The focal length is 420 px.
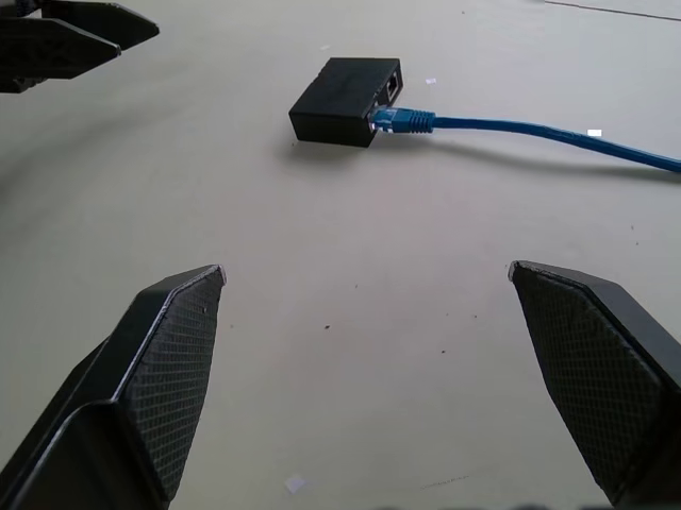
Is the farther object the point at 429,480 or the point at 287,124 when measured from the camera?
the point at 287,124

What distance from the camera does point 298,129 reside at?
0.25 meters

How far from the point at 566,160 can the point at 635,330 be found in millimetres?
151

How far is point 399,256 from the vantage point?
0.18 meters

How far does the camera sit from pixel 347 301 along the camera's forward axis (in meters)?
0.17

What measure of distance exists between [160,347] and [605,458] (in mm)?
75

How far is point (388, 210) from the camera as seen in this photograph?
20.1 centimetres

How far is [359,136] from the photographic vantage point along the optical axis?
230mm

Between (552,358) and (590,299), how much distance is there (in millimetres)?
18

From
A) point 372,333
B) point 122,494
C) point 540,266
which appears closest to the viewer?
point 122,494

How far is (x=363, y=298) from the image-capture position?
0.563 feet

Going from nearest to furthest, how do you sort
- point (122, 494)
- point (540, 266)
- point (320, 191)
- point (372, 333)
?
1. point (122, 494)
2. point (540, 266)
3. point (372, 333)
4. point (320, 191)

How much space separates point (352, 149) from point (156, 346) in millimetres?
188

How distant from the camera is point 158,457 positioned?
0.06 meters

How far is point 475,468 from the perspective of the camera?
0.11 m

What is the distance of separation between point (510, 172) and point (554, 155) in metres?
0.02

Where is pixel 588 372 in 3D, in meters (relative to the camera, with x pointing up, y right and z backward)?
(-0.020, 0.044, -0.072)

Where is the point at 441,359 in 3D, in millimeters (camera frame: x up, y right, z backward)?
(-35, 35, -139)

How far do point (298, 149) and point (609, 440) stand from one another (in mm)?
213

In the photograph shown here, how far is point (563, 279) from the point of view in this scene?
0.08 metres

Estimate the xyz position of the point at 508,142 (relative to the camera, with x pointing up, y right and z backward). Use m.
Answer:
(0.056, 0.086, -0.207)

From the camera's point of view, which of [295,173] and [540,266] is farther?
[295,173]

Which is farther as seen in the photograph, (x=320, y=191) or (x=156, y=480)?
(x=320, y=191)
